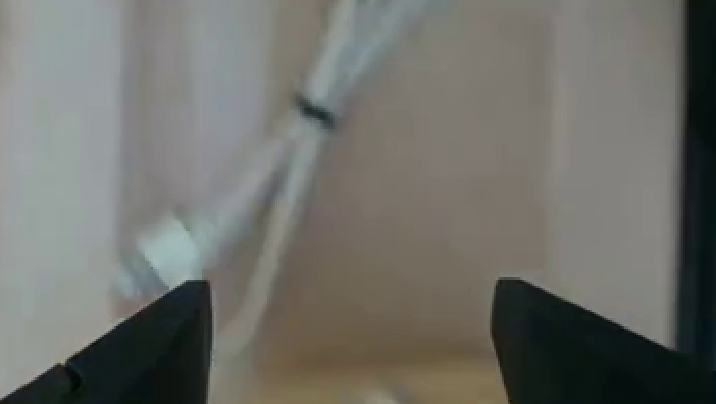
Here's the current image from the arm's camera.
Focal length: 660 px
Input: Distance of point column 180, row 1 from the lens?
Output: 206 millimeters.
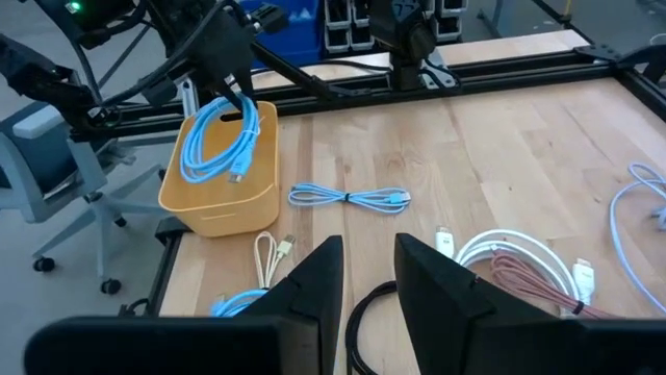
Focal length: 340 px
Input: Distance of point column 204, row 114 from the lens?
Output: 453 millimeters.
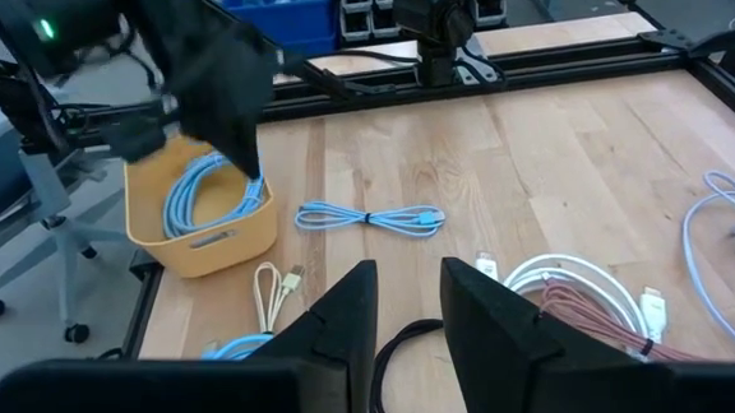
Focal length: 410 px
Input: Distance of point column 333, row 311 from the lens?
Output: 72 millimeters.
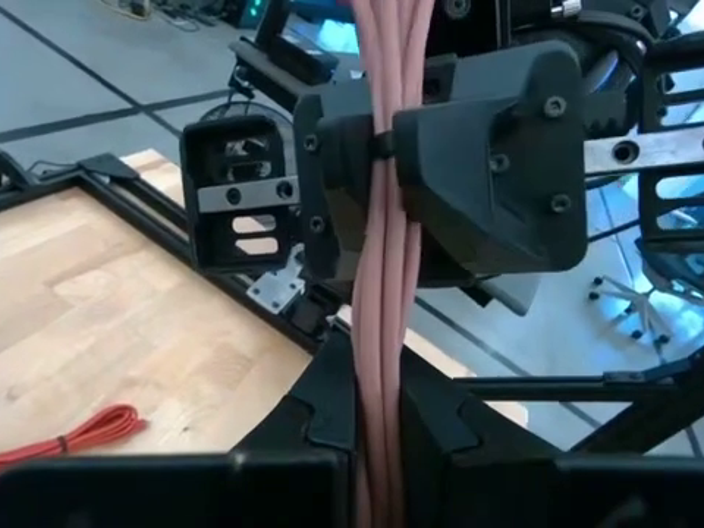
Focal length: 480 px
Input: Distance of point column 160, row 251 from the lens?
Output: 610 millimeters.
